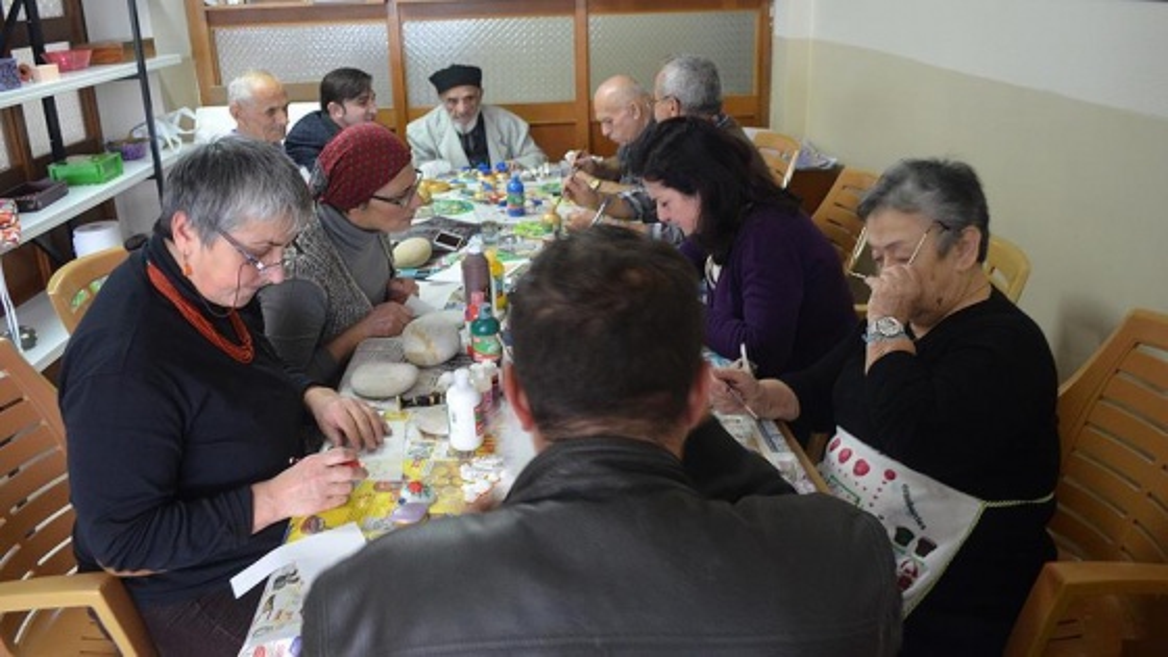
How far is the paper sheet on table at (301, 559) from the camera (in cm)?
128.8
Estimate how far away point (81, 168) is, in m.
3.60
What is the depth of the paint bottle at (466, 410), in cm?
154.8
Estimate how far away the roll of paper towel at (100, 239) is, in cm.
357.4
